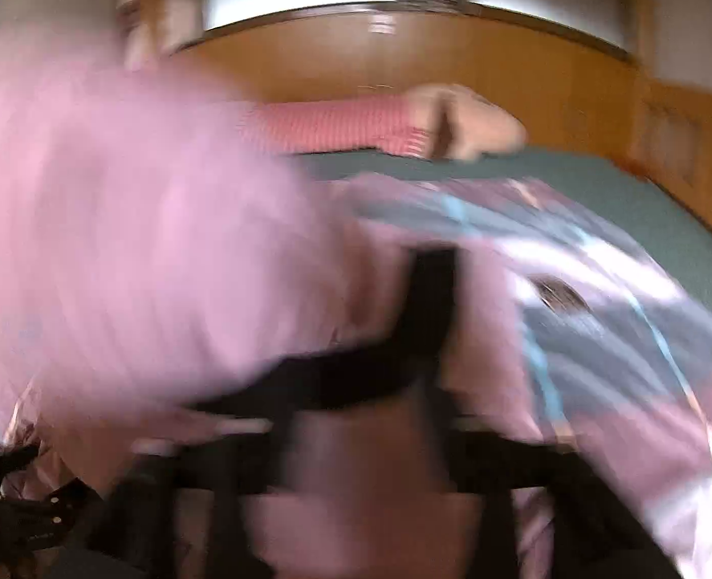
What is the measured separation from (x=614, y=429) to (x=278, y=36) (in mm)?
1258

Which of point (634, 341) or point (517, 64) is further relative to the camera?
point (517, 64)

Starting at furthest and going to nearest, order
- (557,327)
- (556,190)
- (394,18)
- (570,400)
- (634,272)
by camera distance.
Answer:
(394,18)
(556,190)
(634,272)
(557,327)
(570,400)

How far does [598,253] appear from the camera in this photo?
14.78 inches

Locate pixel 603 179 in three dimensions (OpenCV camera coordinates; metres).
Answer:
(0.764, -0.343, 0.703)

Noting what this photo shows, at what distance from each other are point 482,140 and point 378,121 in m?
0.286

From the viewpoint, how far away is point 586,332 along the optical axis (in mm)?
271

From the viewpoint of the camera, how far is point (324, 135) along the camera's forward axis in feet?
2.585

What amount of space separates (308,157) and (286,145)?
0.074 meters

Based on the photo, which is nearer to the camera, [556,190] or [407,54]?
[556,190]

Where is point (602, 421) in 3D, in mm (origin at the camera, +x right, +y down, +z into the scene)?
(213, 116, 192)

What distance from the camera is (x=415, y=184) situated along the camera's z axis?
593 millimetres

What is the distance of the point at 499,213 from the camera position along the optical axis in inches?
18.91

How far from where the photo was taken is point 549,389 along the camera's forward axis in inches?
8.94

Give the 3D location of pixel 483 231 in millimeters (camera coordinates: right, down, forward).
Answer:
(189, -87, 434)

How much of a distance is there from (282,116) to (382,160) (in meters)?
0.332

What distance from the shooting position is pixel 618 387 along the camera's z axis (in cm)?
21.3

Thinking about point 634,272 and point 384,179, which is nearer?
point 634,272

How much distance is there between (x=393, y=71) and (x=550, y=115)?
597 mm

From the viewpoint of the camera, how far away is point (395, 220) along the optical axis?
18.54 inches

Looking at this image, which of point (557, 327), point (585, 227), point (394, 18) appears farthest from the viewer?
point (394, 18)

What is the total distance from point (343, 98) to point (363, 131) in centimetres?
28.7

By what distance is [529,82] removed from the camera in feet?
2.613
